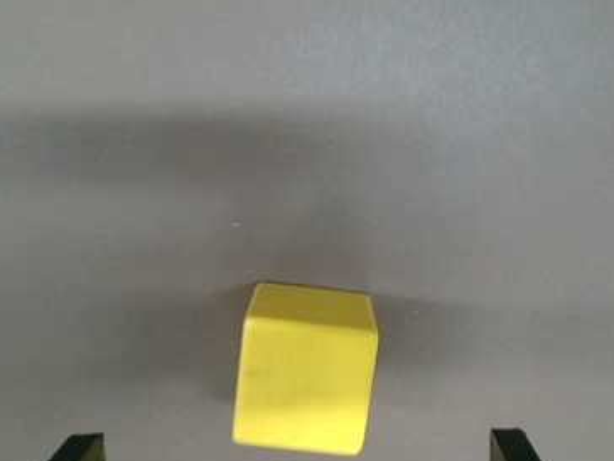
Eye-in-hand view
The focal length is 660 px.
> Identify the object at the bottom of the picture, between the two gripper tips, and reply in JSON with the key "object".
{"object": "yellow block"}
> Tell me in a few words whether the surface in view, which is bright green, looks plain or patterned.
Plain, but it's grey, not green.
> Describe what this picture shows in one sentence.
A yellow block sits on a plain grey surface, with the dark tips of a gripper just visible at the bottom left and bottom right edges.
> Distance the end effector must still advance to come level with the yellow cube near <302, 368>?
about 2.9 inches
